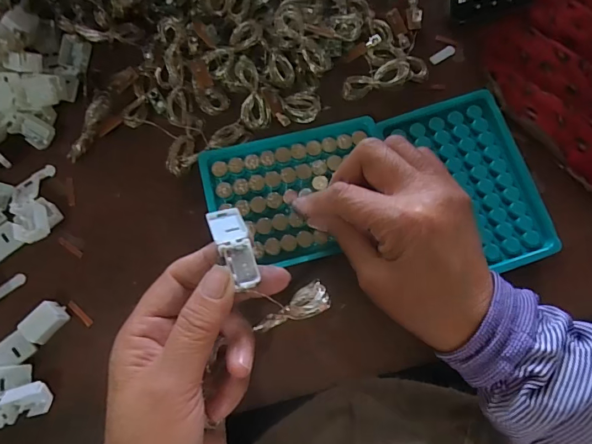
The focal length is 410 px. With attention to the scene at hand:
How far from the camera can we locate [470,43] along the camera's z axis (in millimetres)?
343

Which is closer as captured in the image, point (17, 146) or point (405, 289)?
point (405, 289)

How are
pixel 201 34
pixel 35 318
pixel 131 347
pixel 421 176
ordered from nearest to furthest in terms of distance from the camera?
1. pixel 131 347
2. pixel 421 176
3. pixel 35 318
4. pixel 201 34

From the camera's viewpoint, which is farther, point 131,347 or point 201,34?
point 201,34

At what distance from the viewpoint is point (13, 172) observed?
0.312 meters

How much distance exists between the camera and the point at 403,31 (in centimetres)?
34.3

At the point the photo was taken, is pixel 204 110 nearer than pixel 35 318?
No

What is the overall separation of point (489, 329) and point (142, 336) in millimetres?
188

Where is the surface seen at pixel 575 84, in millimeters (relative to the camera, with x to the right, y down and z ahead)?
(226, -111, 332)

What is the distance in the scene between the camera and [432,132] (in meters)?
0.316

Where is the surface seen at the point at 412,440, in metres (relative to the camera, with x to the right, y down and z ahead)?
(0.088, 0.165, 0.310)

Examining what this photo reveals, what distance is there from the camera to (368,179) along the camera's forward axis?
0.255m

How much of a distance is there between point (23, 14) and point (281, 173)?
233mm

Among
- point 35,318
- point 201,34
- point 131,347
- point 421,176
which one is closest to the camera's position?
point 131,347

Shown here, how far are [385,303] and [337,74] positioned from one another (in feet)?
0.624

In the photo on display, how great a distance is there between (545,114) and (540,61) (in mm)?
49

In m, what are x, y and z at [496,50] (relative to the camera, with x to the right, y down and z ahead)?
(0.164, -0.140, 0.337)

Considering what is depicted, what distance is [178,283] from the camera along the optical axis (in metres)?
0.235

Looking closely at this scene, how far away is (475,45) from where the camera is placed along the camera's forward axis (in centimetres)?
34.2

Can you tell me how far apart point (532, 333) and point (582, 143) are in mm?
180

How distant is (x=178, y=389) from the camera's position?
194 mm

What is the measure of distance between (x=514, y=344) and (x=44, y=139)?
34.5 cm

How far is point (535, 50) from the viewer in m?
0.336
